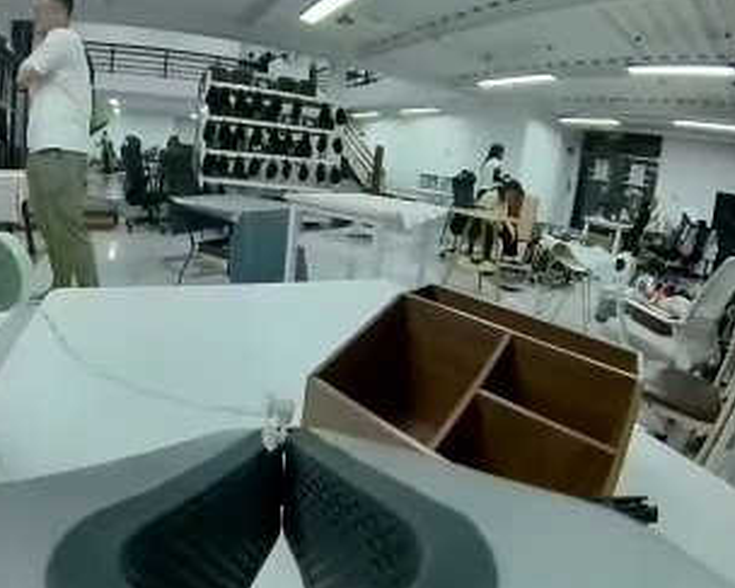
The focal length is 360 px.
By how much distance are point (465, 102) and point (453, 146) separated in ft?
2.301

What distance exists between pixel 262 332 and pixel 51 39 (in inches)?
74.44

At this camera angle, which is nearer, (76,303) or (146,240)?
(76,303)

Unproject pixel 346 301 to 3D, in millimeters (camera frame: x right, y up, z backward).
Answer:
(-34, -13, -631)

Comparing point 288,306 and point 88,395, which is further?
point 288,306

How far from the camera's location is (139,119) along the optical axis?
4159 mm

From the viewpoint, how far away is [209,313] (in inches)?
19.35

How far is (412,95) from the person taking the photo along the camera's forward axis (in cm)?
487.2

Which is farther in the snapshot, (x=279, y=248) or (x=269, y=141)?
(x=269, y=141)

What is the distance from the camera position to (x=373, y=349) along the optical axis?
31.0 centimetres

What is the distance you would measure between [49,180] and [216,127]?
3164 mm

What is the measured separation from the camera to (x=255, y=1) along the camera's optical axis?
3458 millimetres

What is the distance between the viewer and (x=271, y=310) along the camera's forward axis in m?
0.542

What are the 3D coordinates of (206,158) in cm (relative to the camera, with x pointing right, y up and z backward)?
(-199.3, 171.3, -411.8)

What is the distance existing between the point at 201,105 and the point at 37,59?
311.5 cm

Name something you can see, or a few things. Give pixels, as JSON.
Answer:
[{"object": "tape", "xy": [271, 427]}]

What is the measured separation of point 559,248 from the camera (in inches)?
78.23

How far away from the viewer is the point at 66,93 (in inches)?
47.42
